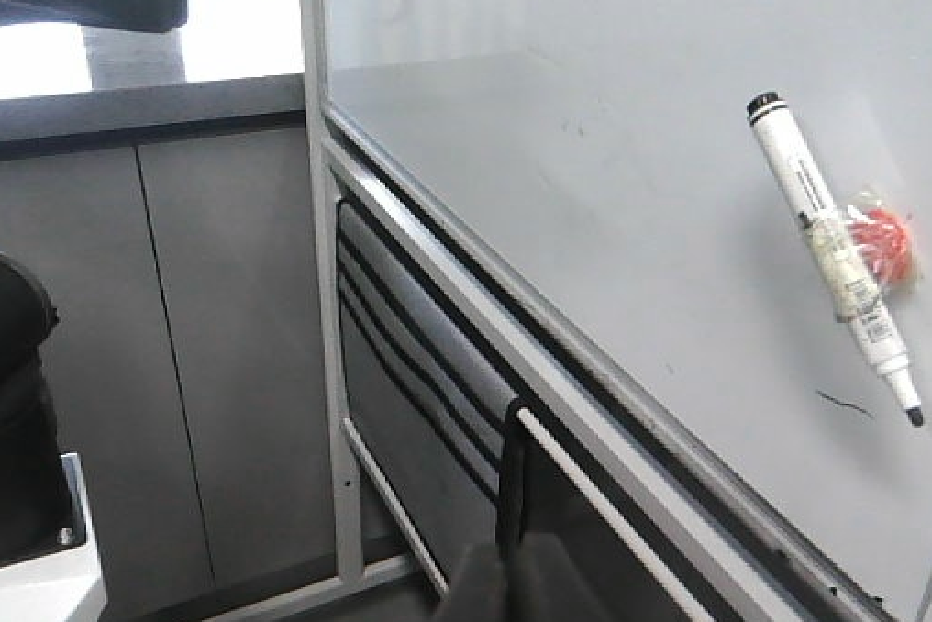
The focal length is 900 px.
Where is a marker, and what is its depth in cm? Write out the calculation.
Position in the image: (850, 281)
Edge pixels: (763, 93), (916, 427)
Size in pixels = sqrt((916 - 763)^2 + (427 - 93)^2) = 367 px
Actual size: about 13.9 cm
Distance = focal length * actual size / size in pixels = 900 * 13.9 / 367 = 34.1 cm
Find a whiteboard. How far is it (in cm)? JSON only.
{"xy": [560, 87], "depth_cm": 50.9}
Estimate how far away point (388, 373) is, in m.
0.901
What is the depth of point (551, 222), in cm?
55.2
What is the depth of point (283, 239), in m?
1.022
